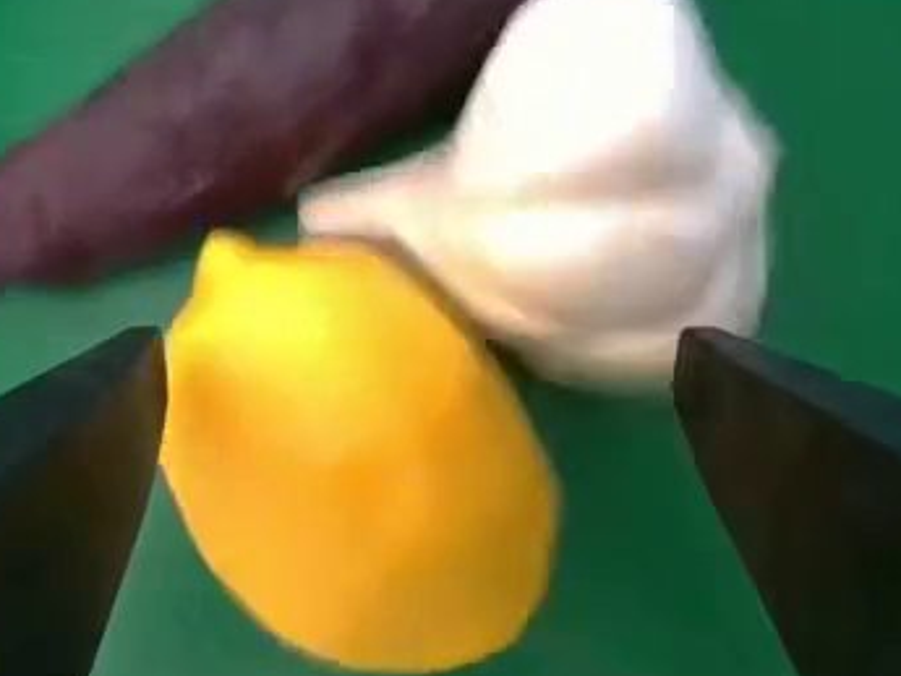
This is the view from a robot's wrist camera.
(1) Which object has less sideways clearance from the picture's left border, the yellow lemon-like fruit at <353, 460> or the white garlic bulb?
Solution: the yellow lemon-like fruit
(2) Should I advise someone starting from the purple eggplant to search to the left in the image for the white garlic bulb?
Solution: no
